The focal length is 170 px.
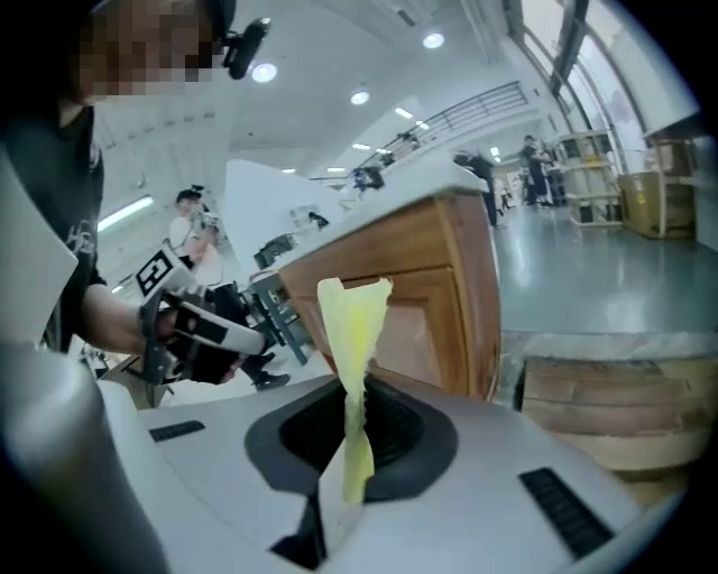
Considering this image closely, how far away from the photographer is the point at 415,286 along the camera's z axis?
20.8 cm

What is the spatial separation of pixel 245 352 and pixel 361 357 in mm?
153

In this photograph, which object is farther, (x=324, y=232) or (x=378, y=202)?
(x=324, y=232)

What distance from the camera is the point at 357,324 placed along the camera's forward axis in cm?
8.7

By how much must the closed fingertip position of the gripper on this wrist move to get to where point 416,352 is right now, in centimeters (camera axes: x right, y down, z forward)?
(10.7, 5.6, 16.7)

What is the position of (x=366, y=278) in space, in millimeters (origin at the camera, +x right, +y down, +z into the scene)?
(12, -17, 267)

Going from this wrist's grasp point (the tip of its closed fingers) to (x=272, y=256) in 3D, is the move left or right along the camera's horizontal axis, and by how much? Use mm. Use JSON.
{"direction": "left", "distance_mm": 1506}

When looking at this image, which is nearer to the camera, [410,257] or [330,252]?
[410,257]

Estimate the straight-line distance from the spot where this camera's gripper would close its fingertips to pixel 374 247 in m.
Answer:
0.165

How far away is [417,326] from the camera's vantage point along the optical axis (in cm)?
24.3

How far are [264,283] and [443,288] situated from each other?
1.237 m

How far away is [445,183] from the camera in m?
0.123

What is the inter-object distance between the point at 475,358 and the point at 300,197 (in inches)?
189.98

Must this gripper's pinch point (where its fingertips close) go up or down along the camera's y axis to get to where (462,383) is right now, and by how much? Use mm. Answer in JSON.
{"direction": "down", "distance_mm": 95}

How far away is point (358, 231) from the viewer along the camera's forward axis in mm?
231

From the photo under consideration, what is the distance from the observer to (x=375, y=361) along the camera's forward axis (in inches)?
15.42

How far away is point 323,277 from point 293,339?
1096 mm

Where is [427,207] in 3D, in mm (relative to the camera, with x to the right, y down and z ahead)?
(69, -81, 152)

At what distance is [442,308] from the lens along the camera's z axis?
194 mm

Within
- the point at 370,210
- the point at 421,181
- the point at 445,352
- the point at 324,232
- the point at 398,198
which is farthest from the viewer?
the point at 324,232

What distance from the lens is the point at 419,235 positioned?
17.4cm

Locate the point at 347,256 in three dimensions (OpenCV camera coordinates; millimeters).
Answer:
(-18, -54, 273)

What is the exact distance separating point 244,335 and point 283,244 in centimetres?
297.3

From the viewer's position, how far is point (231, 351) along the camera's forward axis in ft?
0.550

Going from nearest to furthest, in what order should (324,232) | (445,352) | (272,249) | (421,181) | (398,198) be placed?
(421,181) < (398,198) < (445,352) < (324,232) < (272,249)

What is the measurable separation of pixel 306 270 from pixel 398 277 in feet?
0.852

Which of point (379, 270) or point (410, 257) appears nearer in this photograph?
point (410, 257)
